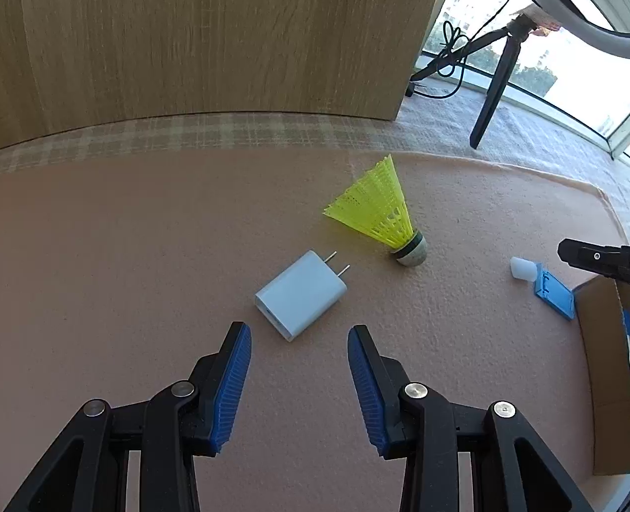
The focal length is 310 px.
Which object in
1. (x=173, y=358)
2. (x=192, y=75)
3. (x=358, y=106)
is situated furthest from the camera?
(x=358, y=106)

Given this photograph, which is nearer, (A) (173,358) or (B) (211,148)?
(A) (173,358)

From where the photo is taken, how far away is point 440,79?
0.396 metres

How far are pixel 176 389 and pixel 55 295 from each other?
16.9cm

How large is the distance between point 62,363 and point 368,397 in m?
0.195

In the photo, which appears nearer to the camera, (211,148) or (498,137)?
(211,148)

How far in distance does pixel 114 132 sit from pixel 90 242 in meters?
0.121

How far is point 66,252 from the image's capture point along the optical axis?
0.175 meters

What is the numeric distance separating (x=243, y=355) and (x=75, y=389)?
0.142 metres

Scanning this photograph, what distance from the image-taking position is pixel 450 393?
19.4cm

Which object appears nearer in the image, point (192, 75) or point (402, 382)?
point (402, 382)

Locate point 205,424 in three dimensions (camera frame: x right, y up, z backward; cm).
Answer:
(-2.8, -4.5, -6.8)

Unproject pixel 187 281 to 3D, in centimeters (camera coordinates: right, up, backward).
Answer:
(-8.4, -1.7, -19.1)

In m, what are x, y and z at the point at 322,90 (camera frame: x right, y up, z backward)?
(0.009, 0.160, -0.267)

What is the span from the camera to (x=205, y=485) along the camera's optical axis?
13.7cm

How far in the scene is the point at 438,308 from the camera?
221mm

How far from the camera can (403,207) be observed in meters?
0.208

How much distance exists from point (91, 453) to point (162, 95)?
11.14 inches

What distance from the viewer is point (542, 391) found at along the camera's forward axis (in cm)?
20.8

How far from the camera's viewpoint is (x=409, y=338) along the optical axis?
206mm

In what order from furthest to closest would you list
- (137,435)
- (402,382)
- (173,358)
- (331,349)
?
(331,349) → (173,358) → (402,382) → (137,435)

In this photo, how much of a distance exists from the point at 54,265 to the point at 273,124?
230 mm

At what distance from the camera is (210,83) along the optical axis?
9.26 inches
